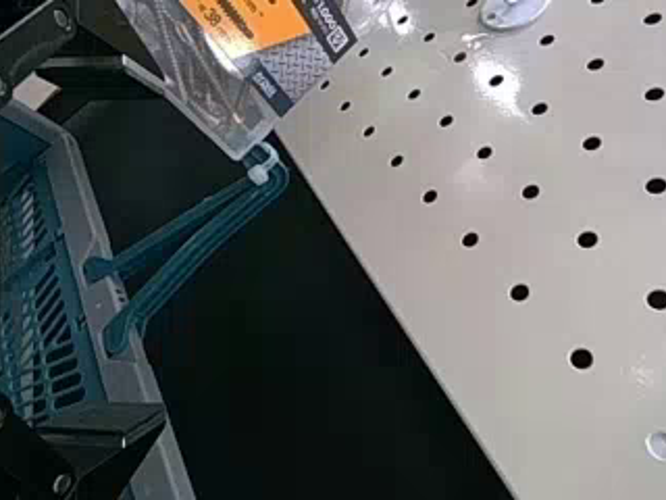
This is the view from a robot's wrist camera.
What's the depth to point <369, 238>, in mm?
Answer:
203 mm
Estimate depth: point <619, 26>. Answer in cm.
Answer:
18.1 cm
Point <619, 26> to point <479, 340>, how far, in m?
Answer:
0.149 m
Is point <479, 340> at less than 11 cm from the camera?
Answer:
No
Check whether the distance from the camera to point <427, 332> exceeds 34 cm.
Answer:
No
